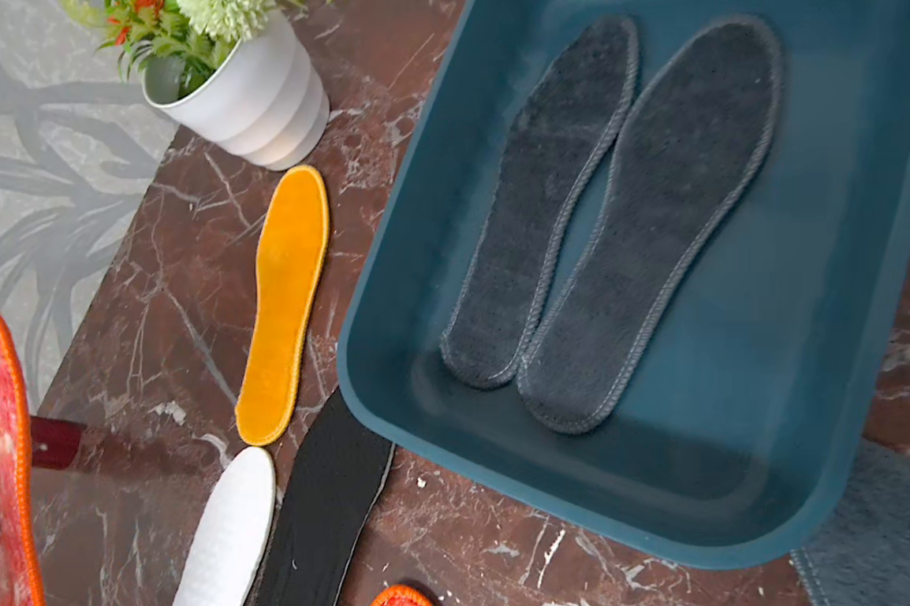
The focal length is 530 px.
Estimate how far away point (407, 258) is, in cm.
34.1
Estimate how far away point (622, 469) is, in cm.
28.8
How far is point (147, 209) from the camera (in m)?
0.608
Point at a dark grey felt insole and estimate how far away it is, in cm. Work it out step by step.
Location: (697, 132)
Endpoints: (530, 410), (765, 24)
Apparent span = sqrt((765 - 530)^2 + (410 - 24)^2) = 452 px
Actual span: about 25.3 cm
Distance = focal length * actual span / apparent span = 530 * 25.3 / 452 = 29.7 cm
